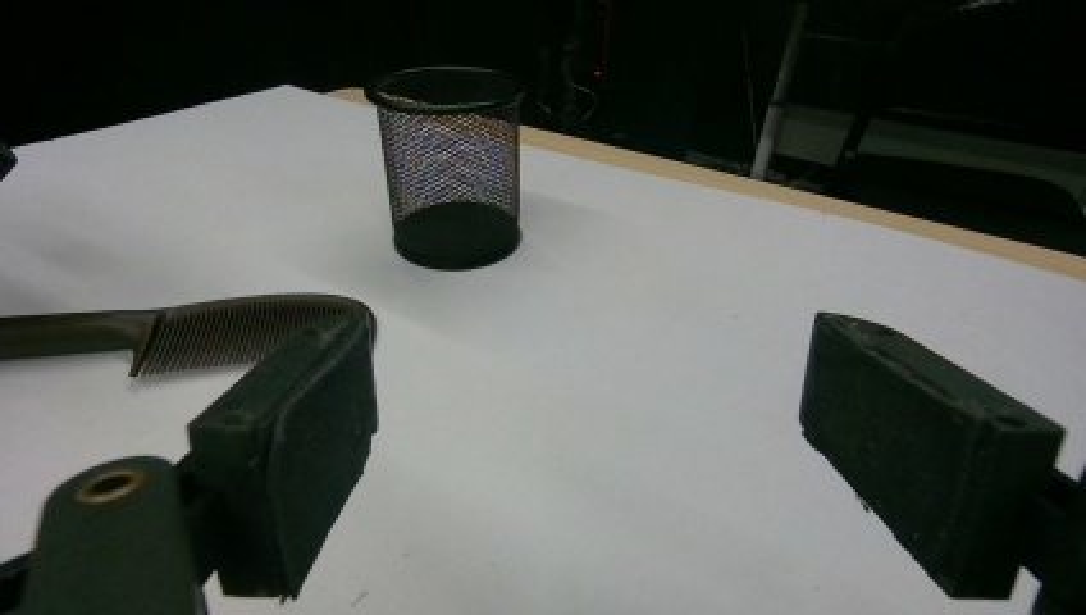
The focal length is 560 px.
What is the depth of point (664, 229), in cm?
38.5
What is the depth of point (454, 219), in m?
0.318
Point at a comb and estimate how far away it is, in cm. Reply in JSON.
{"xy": [213, 334], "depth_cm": 27.1}
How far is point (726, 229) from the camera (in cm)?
38.6
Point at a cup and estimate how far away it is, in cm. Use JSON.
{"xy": [446, 106], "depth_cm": 27.4}
